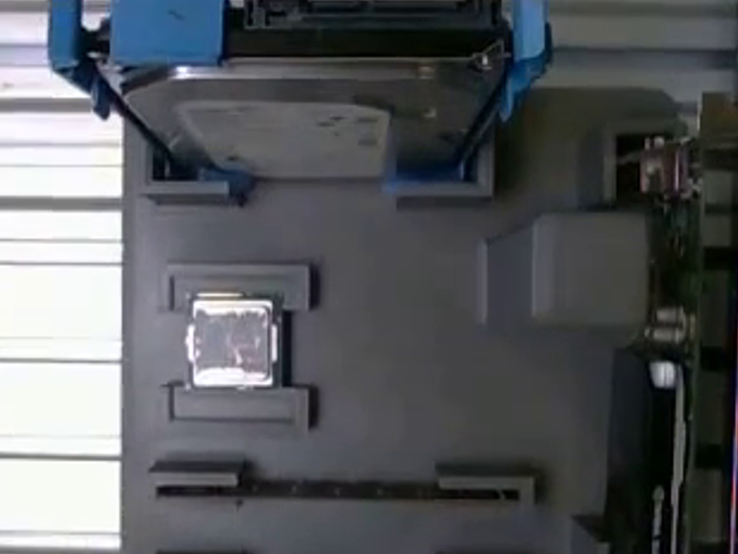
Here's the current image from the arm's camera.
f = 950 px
### Is the spot at pixel column 123, row 165 out past 200mm from the camera?
Yes.

### Is the spot at pixel column 156, row 263 out past 500mm from the camera?
No.

### Is the spot at pixel column 720, row 208 out past 210mm from the camera?
Yes.

### Is the spot at pixel column 326, row 48 out past 300mm from the camera?
No.

### Is the spot at pixel column 569, row 285 out past 460mm from the camera?
No.

### Is the spot at pixel column 586, row 342 out past 170mm from the camera?
Yes.

### Based on this photo, what's the distance between the spot at pixel column 123, row 165 and the spot at pixel column 326, row 48? No need to be exact.
170mm.

